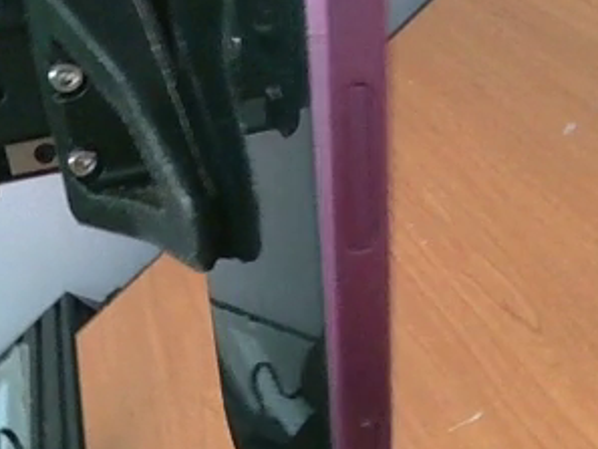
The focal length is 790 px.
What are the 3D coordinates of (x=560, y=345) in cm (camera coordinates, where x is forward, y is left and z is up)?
(39.8, -12.7, -5.9)

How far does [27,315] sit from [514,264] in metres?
0.538

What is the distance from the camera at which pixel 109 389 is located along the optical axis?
0.635 metres

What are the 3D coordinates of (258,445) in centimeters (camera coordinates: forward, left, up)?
(13.7, 0.7, -3.9)

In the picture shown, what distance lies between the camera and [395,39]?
0.659 meters

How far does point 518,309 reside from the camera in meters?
0.427

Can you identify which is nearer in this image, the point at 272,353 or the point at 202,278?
the point at 272,353

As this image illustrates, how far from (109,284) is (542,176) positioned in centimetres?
48.1

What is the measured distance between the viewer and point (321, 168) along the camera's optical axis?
0.078 metres

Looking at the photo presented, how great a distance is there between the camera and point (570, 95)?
1.618 ft

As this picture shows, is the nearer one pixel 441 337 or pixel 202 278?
pixel 441 337

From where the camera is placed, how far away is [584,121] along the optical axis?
474 millimetres

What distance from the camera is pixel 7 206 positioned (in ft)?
2.382

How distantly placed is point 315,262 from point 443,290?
392mm

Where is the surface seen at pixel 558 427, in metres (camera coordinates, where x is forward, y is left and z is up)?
(0.373, -0.119, -0.094)

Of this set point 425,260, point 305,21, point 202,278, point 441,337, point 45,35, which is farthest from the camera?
point 202,278

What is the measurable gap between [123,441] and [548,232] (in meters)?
0.341

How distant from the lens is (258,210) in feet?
0.378

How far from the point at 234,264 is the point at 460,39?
50.5 centimetres

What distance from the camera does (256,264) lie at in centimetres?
12.0

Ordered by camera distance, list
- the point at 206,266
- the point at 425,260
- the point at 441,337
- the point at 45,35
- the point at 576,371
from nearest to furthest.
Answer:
the point at 206,266, the point at 45,35, the point at 576,371, the point at 441,337, the point at 425,260

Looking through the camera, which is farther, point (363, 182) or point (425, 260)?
point (425, 260)
